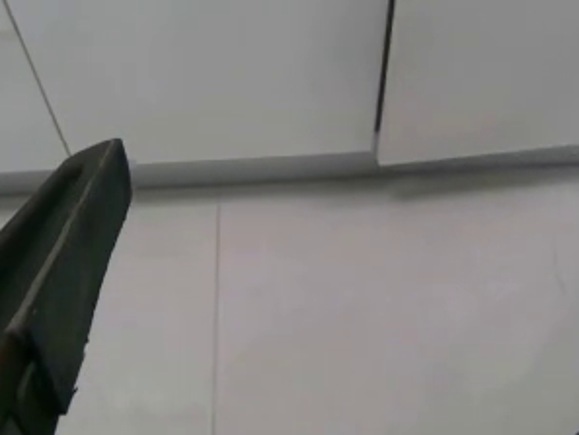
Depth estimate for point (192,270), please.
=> The camera is separated from point (192,270) by 86.4 cm.
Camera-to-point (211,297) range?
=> The camera sees point (211,297) at a depth of 84.0 cm.
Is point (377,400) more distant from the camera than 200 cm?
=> no
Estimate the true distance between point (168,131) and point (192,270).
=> A string stretched from point (168,131) to point (192,270) would measure 19.1 cm.
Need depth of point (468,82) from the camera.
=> The estimated depth of point (468,82) from the camera is 76.3 cm.
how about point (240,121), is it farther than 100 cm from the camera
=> no
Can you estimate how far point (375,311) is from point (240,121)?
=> Point (375,311) lies at a distance from point (240,121) of about 29.6 cm.
